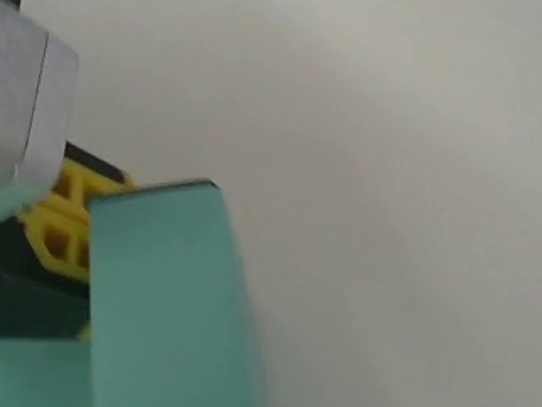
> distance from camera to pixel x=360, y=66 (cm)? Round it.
Around 34 cm.
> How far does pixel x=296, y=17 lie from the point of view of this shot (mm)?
Around 361 mm.
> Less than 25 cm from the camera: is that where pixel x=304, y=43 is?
No.
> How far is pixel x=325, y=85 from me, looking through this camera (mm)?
Around 340 mm.
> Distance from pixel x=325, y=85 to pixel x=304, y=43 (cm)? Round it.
Around 3 cm.
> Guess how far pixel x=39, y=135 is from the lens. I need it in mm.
Around 142 mm.
